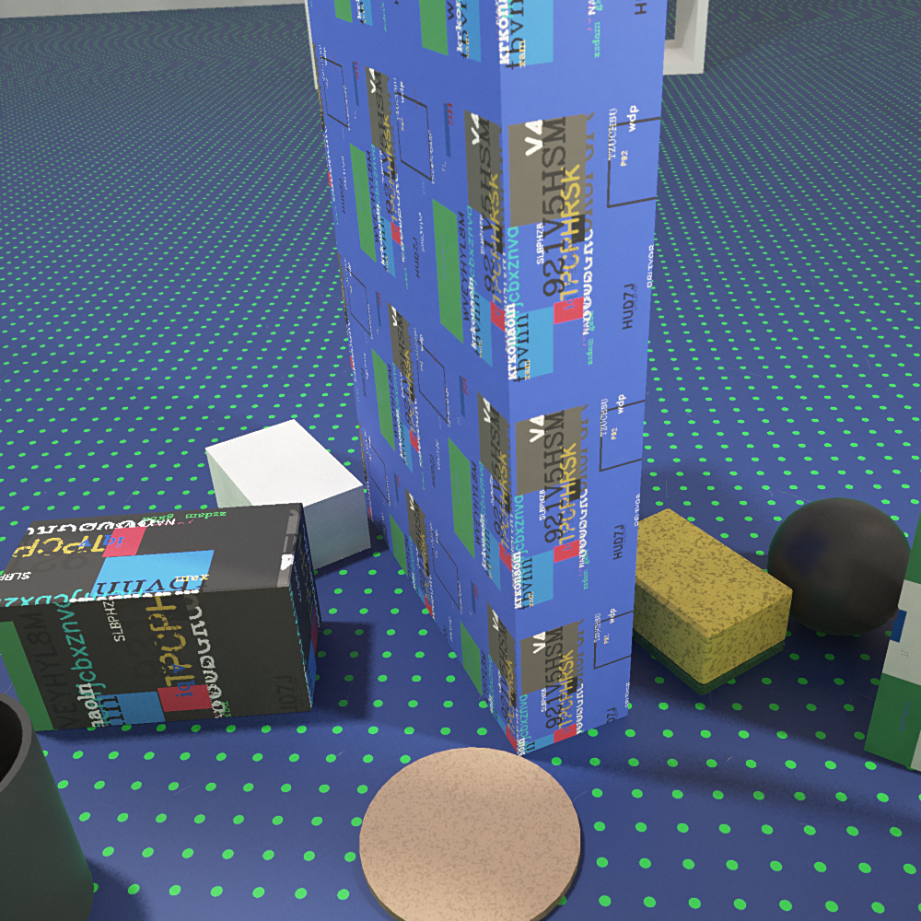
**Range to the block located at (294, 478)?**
546 mm

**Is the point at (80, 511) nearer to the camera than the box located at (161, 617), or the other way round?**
The box located at (161, 617)

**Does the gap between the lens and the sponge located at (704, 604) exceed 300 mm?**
Yes

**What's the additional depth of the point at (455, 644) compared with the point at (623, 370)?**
130 mm

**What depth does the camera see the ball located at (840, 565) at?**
440 mm

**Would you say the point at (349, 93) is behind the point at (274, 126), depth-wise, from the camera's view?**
No

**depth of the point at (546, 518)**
363 mm

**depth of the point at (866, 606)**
442 mm

